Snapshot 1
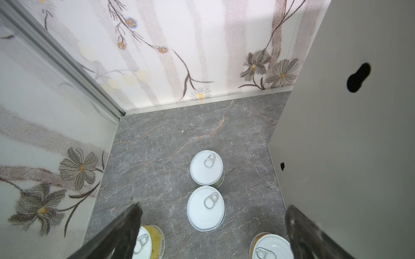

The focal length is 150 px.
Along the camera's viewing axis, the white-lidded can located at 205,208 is 0.285 m out.
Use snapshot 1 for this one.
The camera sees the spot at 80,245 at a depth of 0.366 m.
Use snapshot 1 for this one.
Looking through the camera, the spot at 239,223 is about 0.316 m away.
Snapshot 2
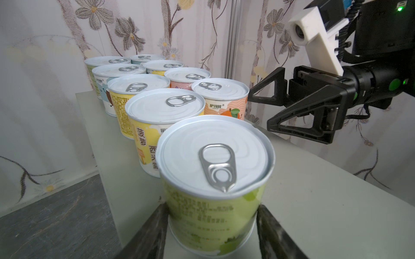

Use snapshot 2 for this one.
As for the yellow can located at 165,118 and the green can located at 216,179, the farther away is the yellow can.
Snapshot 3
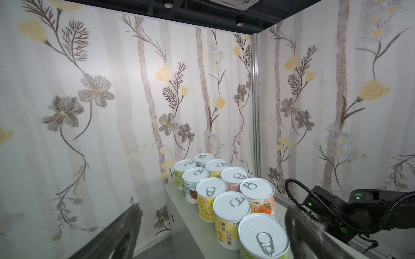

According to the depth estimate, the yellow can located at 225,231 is 0.260 m from the camera.
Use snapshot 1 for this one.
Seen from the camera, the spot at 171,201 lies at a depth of 0.355 m.
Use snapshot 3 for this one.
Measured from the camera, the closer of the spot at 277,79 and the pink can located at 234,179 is the pink can located at 234,179.
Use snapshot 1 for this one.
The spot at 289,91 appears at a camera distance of 0.483 m.
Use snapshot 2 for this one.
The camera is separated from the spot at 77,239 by 0.390 m.
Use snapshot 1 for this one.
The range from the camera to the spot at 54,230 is 0.324 m.
